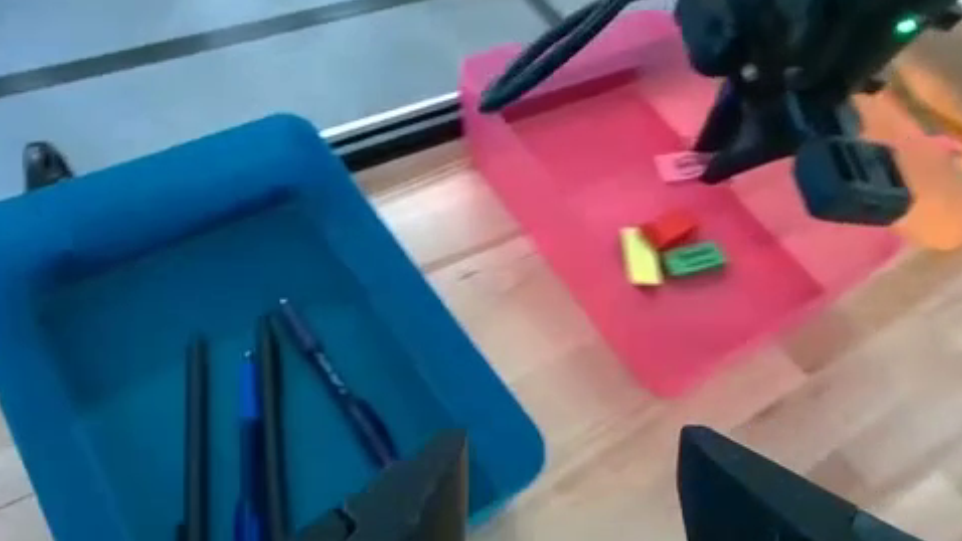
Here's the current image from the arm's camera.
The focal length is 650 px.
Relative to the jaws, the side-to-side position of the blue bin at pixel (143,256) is 235 millimetres to the left.
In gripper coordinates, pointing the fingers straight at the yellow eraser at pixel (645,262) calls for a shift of 69 millimetres to the right and 42 millimetres down.
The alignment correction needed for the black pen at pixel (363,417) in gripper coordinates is 99 millimetres to the left and 102 millimetres down.
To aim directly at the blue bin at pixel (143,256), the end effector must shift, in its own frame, down.
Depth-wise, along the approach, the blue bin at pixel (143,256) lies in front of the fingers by 278 millimetres.
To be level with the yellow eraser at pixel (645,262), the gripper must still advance 336 millimetres.
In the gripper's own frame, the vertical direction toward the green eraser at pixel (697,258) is down.
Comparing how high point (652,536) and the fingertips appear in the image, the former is lower.
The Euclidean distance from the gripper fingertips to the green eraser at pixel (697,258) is 363 millimetres.
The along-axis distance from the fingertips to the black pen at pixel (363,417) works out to 222 millimetres.
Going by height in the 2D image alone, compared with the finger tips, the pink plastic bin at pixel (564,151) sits higher.
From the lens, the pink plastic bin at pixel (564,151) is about 483 millimetres away.
